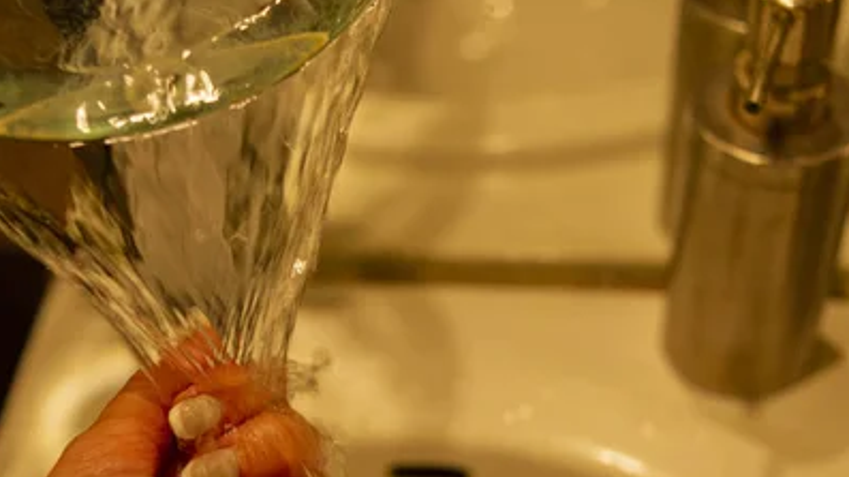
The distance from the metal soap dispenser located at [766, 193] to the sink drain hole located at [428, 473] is 18.2 centimetres.
